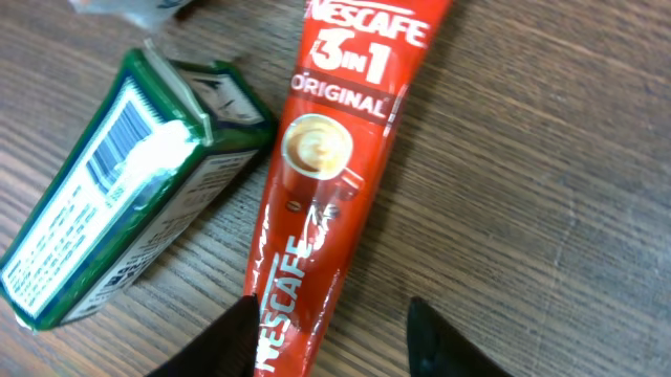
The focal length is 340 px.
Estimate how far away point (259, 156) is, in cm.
10.2
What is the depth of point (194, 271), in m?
0.121
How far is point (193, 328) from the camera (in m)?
0.129
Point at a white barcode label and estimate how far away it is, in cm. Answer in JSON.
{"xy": [101, 186], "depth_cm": 8.0}
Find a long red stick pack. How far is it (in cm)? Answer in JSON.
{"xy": [367, 37], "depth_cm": 7.5}
